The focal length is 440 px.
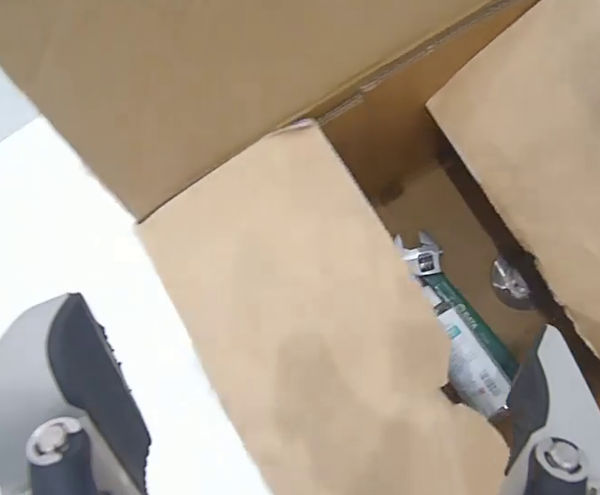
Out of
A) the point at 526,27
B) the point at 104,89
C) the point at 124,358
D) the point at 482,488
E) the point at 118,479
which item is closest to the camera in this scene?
the point at 118,479

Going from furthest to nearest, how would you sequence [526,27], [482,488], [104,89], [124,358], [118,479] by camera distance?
[124,358] > [526,27] > [104,89] > [482,488] > [118,479]

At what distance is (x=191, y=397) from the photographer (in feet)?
1.279

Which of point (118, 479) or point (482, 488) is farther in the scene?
point (482, 488)

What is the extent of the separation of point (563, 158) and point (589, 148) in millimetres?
15

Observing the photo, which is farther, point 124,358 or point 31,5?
point 124,358

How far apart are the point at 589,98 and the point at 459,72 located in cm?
8.4

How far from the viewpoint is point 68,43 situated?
0.709 feet

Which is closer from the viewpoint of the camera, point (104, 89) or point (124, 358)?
point (104, 89)

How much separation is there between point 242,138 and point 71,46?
0.094 m

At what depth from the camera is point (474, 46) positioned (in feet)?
0.967

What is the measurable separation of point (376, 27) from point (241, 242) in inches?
5.57

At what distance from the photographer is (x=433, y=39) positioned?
0.273 metres

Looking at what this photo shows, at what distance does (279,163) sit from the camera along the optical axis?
259mm

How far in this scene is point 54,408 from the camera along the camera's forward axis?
0.081 meters

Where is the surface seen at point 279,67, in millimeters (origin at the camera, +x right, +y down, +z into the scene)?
(-11, -97, 253)

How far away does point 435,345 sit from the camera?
0.213 metres

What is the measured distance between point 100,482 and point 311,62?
0.778 ft

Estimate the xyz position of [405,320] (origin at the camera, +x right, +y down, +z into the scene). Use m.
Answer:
(0.054, 0.037, 0.219)

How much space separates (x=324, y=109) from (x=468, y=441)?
0.202 meters

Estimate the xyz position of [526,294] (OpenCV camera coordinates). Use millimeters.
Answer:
(184, 37, 345)

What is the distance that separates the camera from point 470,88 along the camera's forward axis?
30.9cm

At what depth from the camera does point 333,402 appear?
21.5cm
